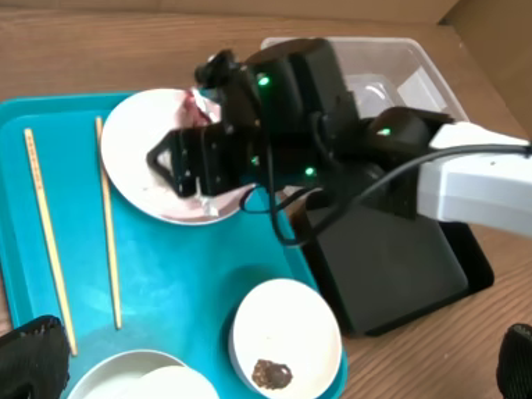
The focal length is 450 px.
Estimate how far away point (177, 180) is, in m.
0.425
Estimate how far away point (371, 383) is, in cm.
51.6
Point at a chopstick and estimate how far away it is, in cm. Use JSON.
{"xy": [28, 132], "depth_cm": 47.6}
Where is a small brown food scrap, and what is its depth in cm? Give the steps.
Location: (272, 376)
Edge pixels: (254, 371), (290, 380)
Apparent span = √((290 − 254)² + (380 − 371)²) = 37 px
Physical span ≈ 3.8 cm
Distance from the camera = focal length × physical span / apparent span = 450 × 3.8 / 37 = 46.2 cm
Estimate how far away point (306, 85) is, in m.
0.340
